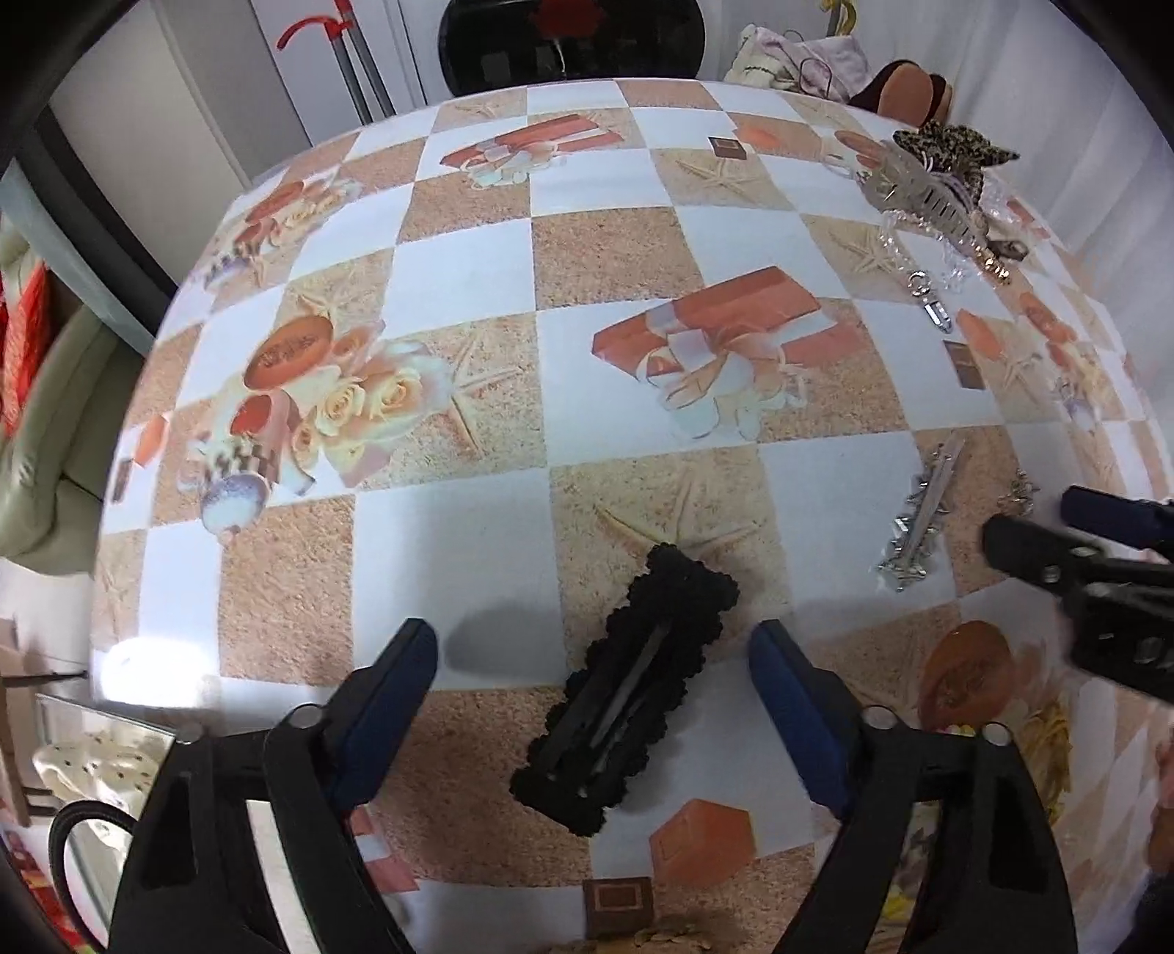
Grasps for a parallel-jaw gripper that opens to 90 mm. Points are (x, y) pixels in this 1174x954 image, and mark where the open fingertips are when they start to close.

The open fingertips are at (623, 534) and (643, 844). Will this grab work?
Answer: No

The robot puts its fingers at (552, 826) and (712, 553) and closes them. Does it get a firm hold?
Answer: Yes

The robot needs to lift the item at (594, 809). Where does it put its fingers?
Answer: [[535, 816], [716, 555]]

